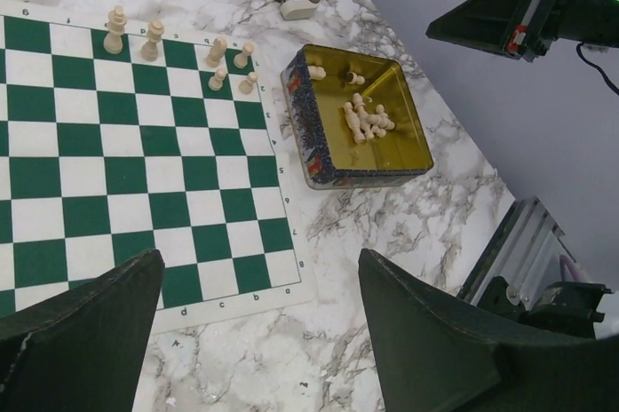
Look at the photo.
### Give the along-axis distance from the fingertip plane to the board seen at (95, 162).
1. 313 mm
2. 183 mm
2

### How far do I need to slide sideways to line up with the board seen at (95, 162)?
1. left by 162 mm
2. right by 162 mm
1

